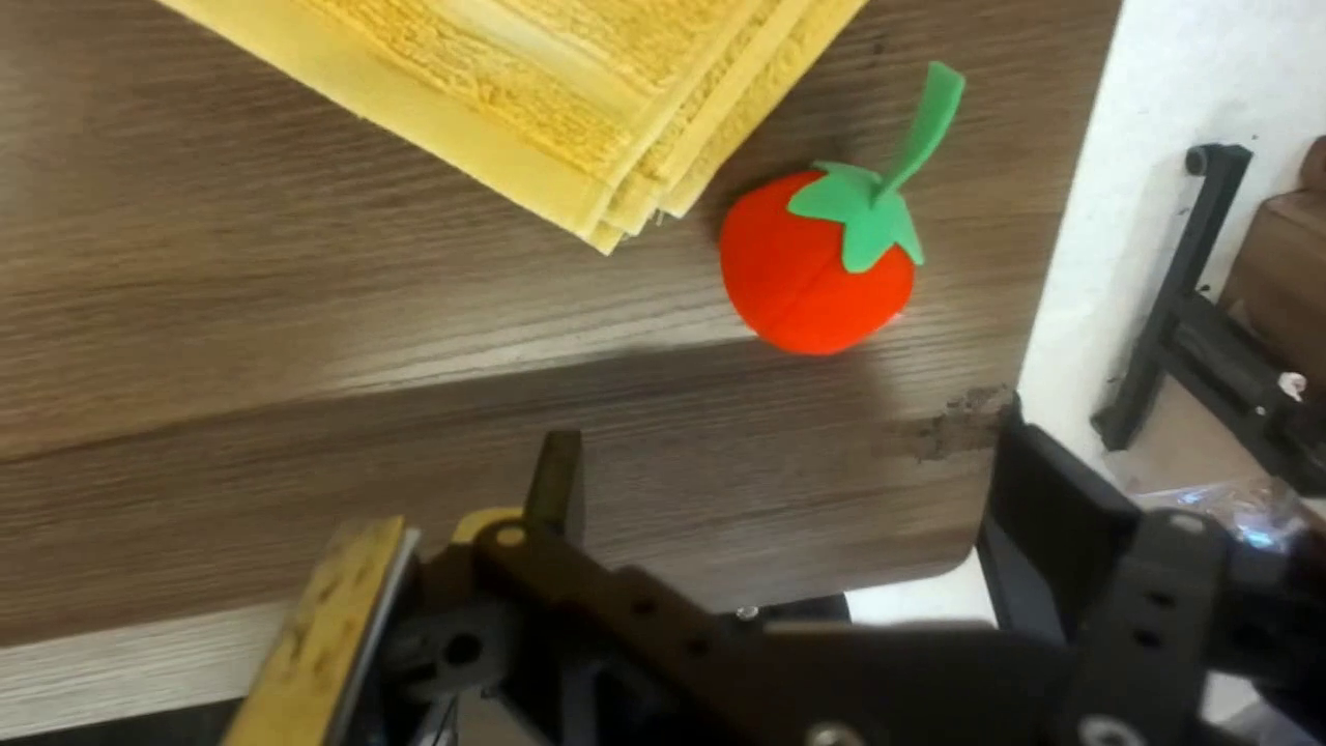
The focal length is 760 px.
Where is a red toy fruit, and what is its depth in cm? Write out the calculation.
Location: (793, 274)
Edge pixels: (826, 160), (913, 284)
Size in the image = √((913 - 826)² + (284 - 160)²) = 151 px
True size ≈ 4.2 cm
Distance from the camera = focal length × true size / size in the image = 760 × 4.2 / 151 = 21.1 cm
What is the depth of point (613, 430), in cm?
26.6
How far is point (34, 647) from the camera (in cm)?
29.1
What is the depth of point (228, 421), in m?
0.242
